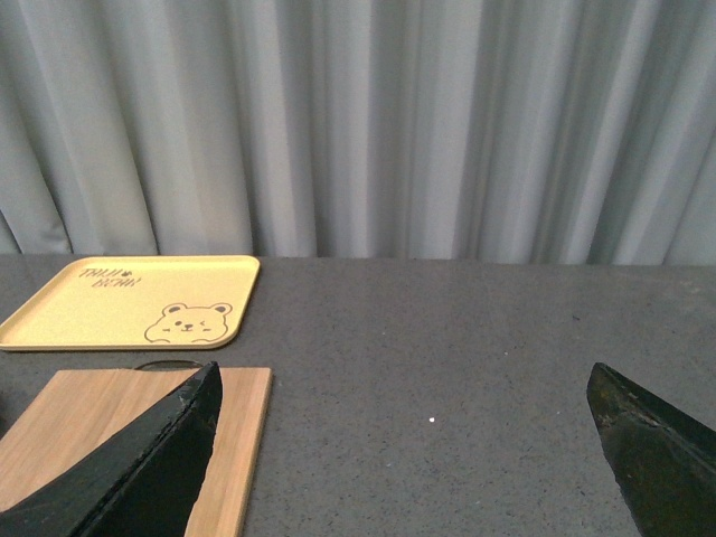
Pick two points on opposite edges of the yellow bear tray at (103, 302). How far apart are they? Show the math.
Actual size ≈ 30.8 cm
Edges: (24, 304), (247, 301)
Size in pixels = √((247 - 24)² + (304 - 301)²) = 223 px
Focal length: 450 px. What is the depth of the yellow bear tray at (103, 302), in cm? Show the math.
Depth = focal length · actual size / size in pixels = 450 · 30.8 / 223 = 62.2 cm
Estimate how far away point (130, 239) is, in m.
0.727
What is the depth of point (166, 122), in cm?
62.8
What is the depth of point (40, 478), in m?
0.370
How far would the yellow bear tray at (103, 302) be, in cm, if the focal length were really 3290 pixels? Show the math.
Depth = focal length · actual size / size in pixels = 3290 · 30.8 / 223 = 454.4 cm
